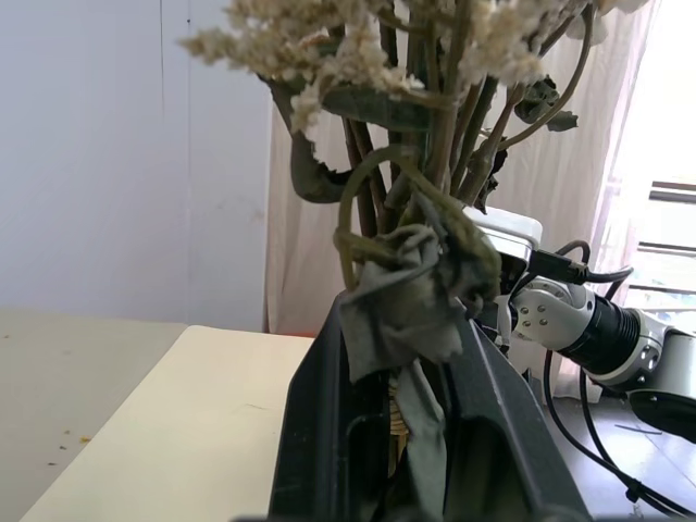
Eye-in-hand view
> Between the spot at pixel (x=461, y=191) and the spot at pixel (x=159, y=378), which is further from where the shot was taken?
(A) the spot at pixel (x=159, y=378)
(B) the spot at pixel (x=461, y=191)
(A)
> Between the spot at pixel (x=41, y=461) and the spot at pixel (x=657, y=367), which is further from where the shot was taken?
(A) the spot at pixel (x=41, y=461)
(B) the spot at pixel (x=657, y=367)
(A)
> Between the spot at pixel (x=50, y=88) and the spot at pixel (x=435, y=115), which is further from where the shot was taken?
(A) the spot at pixel (x=50, y=88)
(B) the spot at pixel (x=435, y=115)
(A)
> Report the depth value at the spot at pixel (x=42, y=51).
(A) 69.0 inches
(B) 32.5 inches
(C) 15.3 inches
(B)
